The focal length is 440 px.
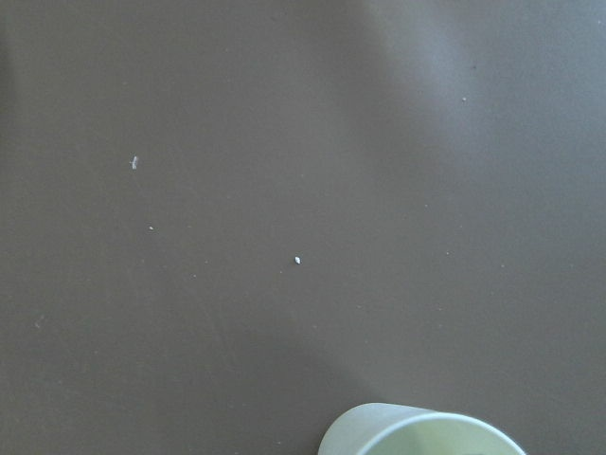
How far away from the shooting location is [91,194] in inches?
8.88

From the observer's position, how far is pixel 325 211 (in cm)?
23.7

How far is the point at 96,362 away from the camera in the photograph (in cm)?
20.9

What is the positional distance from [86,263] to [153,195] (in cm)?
4.7

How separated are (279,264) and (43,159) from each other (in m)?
0.134

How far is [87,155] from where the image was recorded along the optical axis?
9.04 inches

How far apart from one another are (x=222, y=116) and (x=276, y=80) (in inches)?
1.49

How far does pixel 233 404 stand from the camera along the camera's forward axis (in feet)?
0.695

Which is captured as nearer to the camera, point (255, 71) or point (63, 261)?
point (63, 261)

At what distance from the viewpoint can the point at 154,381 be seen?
21.0cm

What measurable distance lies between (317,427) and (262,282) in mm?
75

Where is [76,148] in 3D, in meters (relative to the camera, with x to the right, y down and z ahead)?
(-0.119, -0.043, 0.230)

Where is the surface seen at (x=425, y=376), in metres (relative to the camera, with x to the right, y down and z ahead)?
(0.062, 0.075, 0.225)

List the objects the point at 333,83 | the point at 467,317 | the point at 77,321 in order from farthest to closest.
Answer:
1. the point at 333,83
2. the point at 467,317
3. the point at 77,321

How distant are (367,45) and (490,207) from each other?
118mm

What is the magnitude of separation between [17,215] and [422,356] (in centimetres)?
21.7

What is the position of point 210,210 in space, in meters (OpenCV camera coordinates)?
(-0.049, -0.010, 0.231)

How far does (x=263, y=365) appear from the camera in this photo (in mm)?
217

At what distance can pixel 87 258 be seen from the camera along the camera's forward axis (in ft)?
0.718

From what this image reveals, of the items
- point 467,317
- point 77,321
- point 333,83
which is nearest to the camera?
point 77,321

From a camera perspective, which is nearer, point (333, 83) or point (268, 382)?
point (268, 382)

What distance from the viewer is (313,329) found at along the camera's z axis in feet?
0.733
